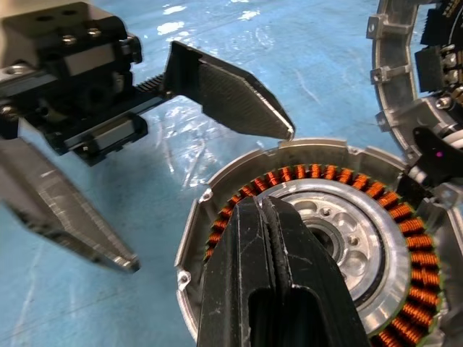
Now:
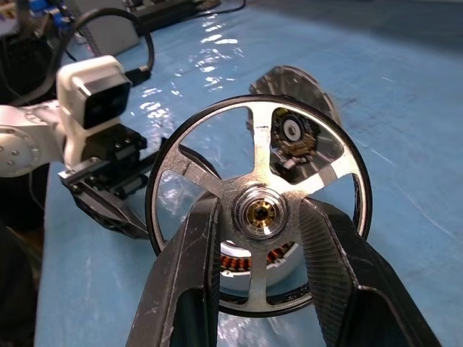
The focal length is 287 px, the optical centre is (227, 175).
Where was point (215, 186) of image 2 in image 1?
moved
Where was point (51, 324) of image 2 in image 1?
out of view
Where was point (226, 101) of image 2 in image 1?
moved
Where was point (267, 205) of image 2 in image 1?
moved
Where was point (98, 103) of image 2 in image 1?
out of view
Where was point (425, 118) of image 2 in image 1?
out of view
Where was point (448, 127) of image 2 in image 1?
out of view
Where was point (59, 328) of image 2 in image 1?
out of view
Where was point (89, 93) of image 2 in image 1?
out of view
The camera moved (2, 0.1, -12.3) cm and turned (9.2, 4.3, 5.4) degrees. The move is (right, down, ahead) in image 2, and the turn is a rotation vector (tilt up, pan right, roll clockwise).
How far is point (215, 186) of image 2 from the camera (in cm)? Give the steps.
Same point in image 1: it moved, so can't triangulate
Depth ~ 9.8 cm
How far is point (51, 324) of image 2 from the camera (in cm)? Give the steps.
Same point in image 1: out of view, so can't triangulate
Depth ~ 23.0 cm
